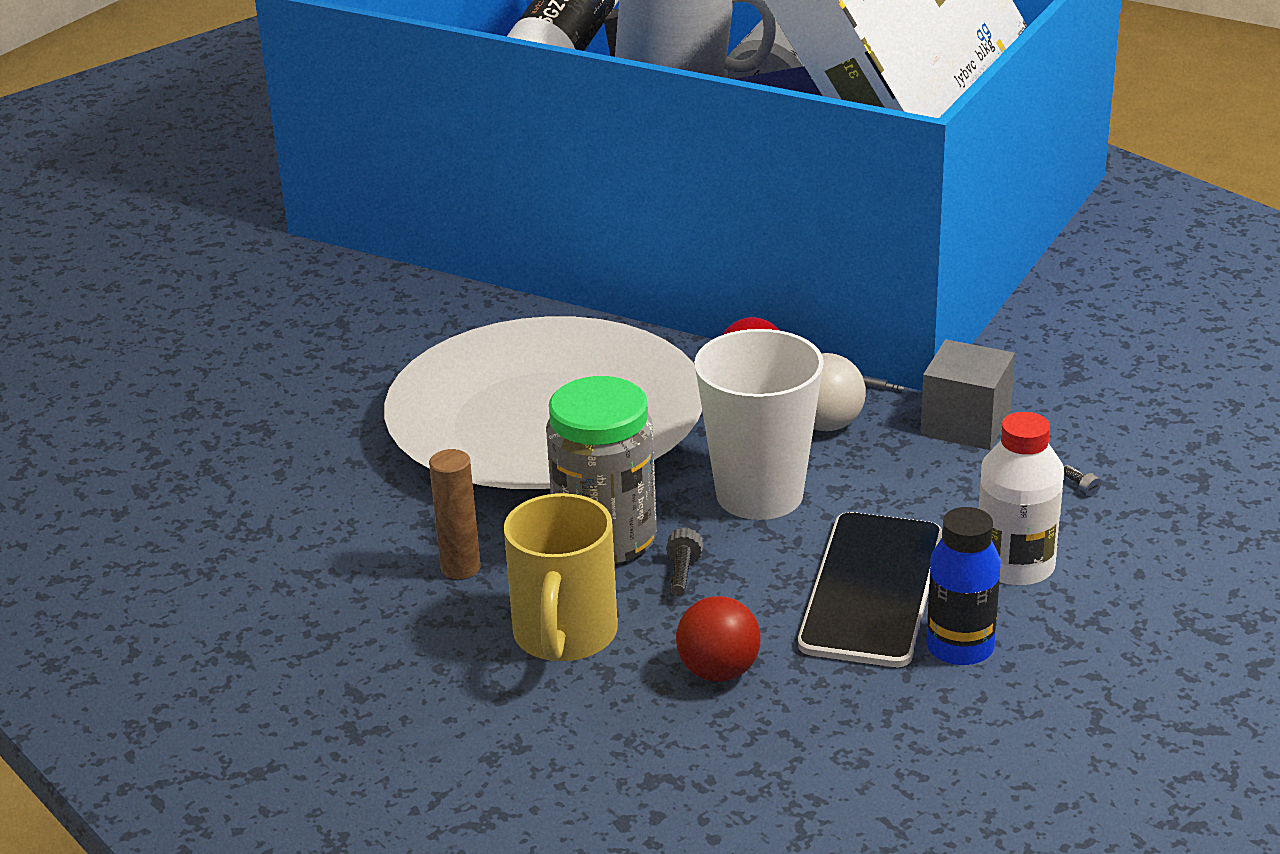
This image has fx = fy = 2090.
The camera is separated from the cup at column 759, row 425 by 4.5 feet.
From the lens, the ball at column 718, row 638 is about 4.2 feet away.
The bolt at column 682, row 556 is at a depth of 4.5 feet.
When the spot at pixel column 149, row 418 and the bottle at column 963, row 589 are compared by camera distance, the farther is the spot at pixel column 149, row 418.
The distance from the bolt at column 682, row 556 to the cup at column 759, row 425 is 0.3 feet.
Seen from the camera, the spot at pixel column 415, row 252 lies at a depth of 5.8 feet.
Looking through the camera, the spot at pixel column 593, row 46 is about 6.7 feet away.
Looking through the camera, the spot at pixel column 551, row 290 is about 5.6 feet away.
